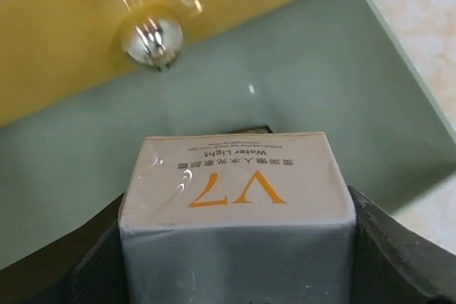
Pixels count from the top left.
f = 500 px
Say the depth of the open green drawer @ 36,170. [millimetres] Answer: 255 millimetres
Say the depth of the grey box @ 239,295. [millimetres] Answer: 111 millimetres
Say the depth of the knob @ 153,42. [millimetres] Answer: 163 millimetres
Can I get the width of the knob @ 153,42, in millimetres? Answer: 17 millimetres
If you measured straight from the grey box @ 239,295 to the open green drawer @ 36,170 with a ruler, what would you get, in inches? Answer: 7.1 inches
